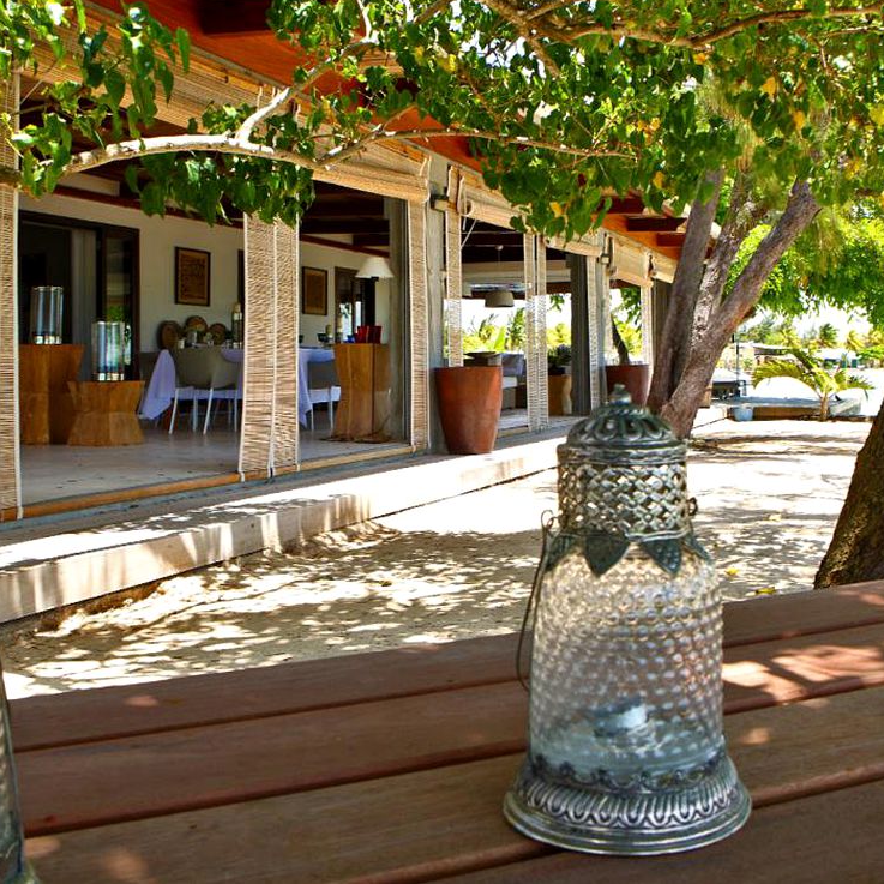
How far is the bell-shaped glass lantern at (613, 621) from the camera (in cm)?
85.8
